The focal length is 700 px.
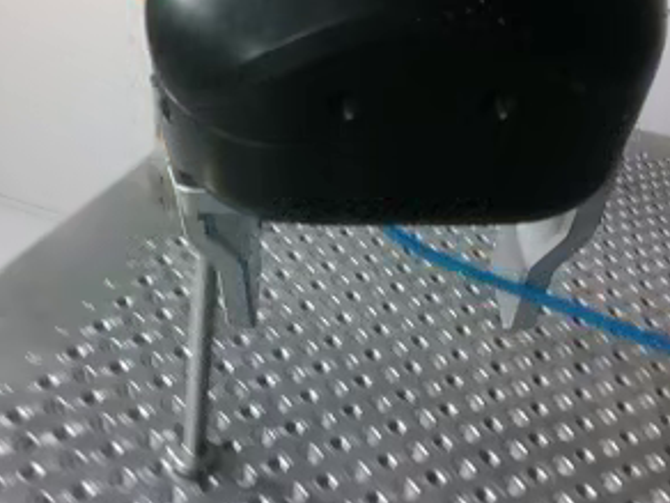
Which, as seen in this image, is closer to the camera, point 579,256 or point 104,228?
point 104,228

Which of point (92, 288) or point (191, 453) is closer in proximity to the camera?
point (191, 453)

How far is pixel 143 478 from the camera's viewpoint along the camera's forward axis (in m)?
0.256

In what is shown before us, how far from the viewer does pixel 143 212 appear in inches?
15.95

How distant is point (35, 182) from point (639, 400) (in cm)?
144.1

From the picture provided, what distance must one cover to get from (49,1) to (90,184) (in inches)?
14.59

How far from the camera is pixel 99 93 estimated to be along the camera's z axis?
1.362m

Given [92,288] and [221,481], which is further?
[92,288]

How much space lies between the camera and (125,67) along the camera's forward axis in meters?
1.319

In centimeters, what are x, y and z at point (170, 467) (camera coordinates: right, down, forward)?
(-6.2, 8.2, 26.3)

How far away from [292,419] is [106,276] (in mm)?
127

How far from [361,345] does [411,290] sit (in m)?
0.059

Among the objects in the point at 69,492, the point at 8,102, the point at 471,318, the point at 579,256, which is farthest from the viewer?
the point at 8,102

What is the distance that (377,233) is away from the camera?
43.0 cm

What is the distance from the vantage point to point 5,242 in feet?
4.860

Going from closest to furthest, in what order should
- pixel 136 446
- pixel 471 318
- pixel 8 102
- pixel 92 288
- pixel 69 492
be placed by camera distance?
pixel 69 492 < pixel 136 446 < pixel 92 288 < pixel 471 318 < pixel 8 102

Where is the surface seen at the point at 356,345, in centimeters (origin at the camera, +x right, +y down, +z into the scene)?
(1.1, 4.6, 33.9)

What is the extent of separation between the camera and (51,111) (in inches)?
55.75

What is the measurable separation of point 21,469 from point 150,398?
0.056 metres

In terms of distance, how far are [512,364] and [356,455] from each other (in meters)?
0.107

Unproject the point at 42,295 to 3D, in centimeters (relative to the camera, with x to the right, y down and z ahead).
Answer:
(-13.9, 2.1, 33.1)

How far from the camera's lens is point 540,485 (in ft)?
0.937

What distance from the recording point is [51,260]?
354 millimetres
